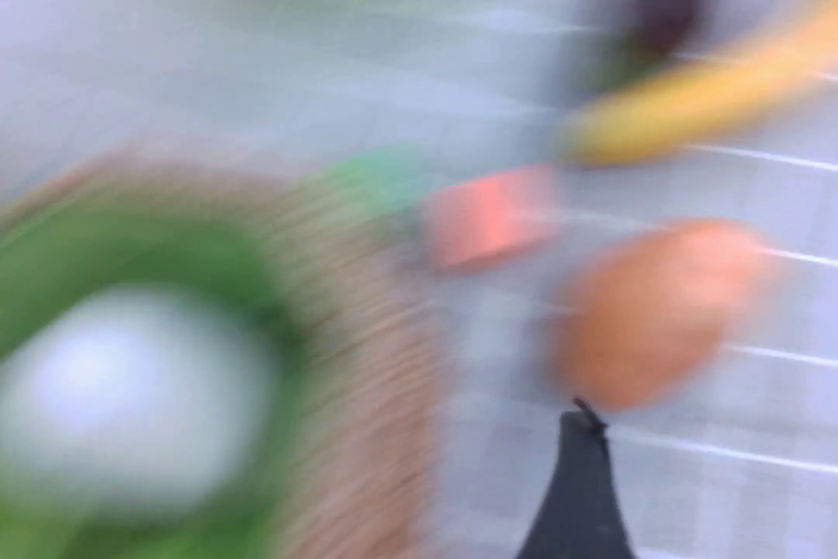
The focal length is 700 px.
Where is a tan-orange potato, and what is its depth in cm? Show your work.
Location: (652, 311)
Edges: (618, 248), (706, 366)
Size in pixels = √((706 - 618)² + (366 - 248)²) = 147 px
Real size ≈ 5.8 cm
Distance from the camera = focal length × real size / size in pixels = 700 × 5.8 / 147 = 27.6 cm
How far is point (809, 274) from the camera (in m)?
0.332
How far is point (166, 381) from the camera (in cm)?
23.5
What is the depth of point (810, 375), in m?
0.318
